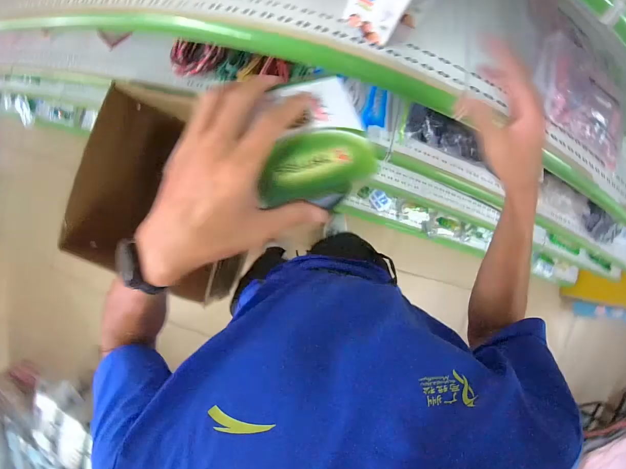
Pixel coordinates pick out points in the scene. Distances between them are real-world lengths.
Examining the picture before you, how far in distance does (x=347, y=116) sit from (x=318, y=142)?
0.133 ft

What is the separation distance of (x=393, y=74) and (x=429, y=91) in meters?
0.059

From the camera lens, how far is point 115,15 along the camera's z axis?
325 mm

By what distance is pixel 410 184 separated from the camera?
1116 millimetres

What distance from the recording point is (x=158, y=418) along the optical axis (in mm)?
207

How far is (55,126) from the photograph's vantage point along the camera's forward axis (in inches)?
55.91

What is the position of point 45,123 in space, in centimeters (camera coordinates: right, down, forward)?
(-173.7, -70.1, 140.7)

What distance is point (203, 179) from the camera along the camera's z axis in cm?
20.2

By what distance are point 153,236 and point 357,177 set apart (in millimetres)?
166

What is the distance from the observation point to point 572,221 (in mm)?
789

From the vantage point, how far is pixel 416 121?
0.651m

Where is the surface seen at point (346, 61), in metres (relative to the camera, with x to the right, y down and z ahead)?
(0.048, -0.226, 0.368)

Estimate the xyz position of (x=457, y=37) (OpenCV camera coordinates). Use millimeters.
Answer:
(228, -296, 377)

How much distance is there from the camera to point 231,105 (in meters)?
0.210

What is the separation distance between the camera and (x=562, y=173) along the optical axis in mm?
422
